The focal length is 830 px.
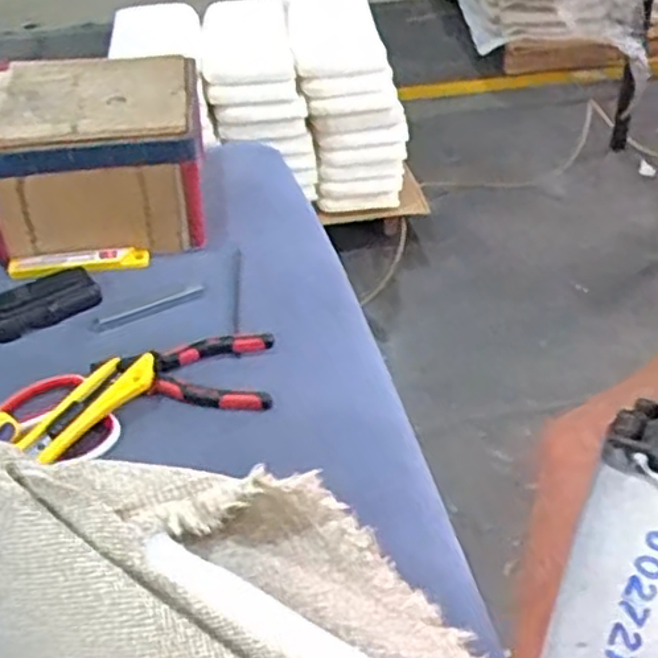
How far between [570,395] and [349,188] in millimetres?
751

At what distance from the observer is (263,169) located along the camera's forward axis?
3.302ft

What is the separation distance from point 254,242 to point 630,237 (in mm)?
1668

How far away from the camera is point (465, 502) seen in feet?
5.205

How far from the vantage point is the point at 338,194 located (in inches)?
84.90

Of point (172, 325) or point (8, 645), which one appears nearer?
point (8, 645)

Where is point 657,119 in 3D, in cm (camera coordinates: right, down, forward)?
(80.4, -51.3, 207.0)

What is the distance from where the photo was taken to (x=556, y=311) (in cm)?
207.9

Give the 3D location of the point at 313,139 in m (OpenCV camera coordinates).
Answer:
(-0.037, -0.466, 2.056)

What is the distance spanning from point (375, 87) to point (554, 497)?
1897mm

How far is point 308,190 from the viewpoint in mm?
2183

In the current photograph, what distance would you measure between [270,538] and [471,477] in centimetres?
132.4

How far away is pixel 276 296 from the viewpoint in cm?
83.3

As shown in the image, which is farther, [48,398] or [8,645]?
[48,398]

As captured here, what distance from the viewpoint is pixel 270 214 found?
0.945 metres

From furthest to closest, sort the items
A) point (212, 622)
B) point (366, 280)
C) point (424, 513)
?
point (366, 280) > point (424, 513) > point (212, 622)

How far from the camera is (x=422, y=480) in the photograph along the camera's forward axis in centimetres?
67.3

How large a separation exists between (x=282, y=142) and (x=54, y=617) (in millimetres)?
1818

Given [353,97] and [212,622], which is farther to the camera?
[353,97]

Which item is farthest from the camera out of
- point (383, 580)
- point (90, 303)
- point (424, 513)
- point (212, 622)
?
point (90, 303)

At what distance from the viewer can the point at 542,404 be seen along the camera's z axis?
6.354 ft

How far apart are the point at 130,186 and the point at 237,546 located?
54.6 cm

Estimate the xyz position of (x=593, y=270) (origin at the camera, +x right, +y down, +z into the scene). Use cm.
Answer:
(69.4, -15.4, 220.7)
